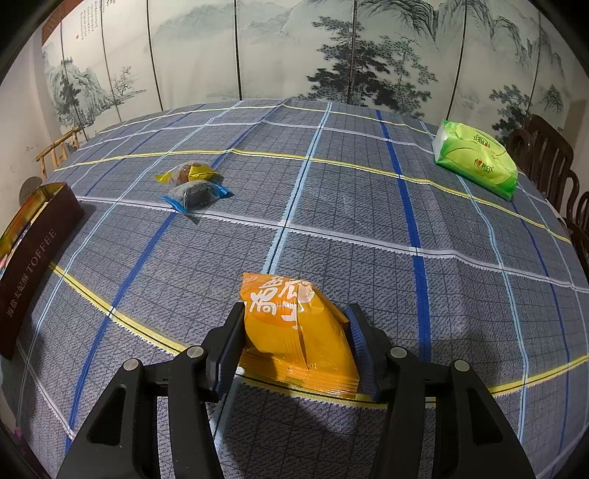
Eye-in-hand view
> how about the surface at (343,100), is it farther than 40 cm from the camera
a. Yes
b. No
a
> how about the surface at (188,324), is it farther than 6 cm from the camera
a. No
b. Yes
b
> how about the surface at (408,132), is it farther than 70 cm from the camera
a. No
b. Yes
a
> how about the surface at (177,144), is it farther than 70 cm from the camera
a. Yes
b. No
b
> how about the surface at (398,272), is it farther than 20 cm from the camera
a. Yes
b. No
b
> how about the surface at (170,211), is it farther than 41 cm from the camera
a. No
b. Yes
a
